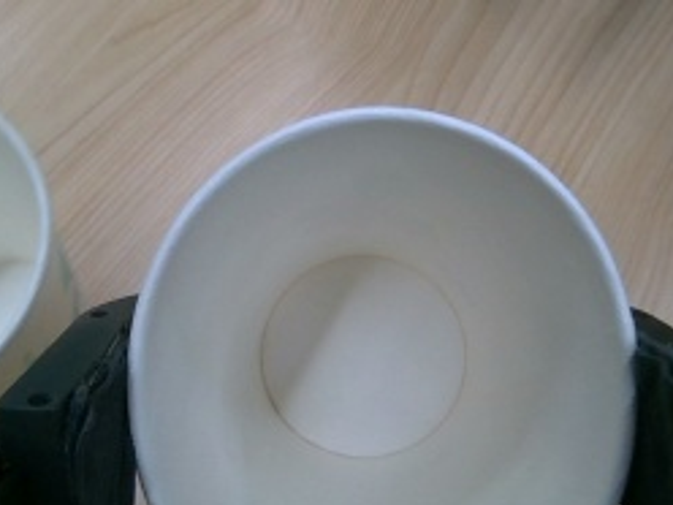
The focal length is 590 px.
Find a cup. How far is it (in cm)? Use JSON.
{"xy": [383, 332], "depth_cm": 13.5}
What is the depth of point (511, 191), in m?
0.089
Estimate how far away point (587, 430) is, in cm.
8.9
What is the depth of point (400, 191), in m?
0.100
